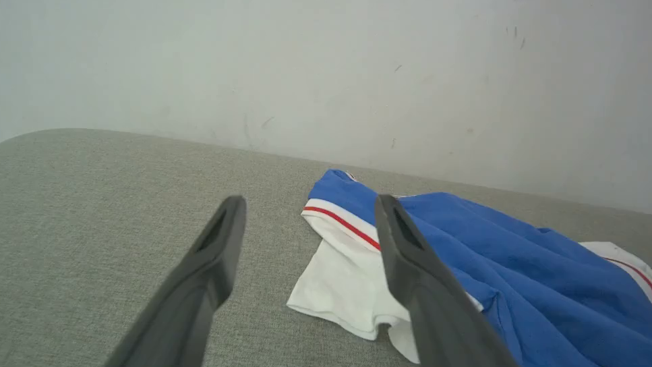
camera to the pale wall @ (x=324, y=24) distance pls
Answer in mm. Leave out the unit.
502
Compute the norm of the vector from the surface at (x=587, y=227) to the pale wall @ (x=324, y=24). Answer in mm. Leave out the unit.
454
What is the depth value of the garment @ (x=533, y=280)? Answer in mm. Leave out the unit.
253
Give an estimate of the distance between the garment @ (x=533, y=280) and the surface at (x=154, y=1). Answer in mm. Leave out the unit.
602
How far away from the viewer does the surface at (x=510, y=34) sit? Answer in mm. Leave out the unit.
499
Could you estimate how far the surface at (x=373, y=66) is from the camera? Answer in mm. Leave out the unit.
531
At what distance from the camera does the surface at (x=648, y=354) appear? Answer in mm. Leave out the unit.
204
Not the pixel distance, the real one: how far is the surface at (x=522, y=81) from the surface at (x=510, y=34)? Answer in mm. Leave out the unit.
81
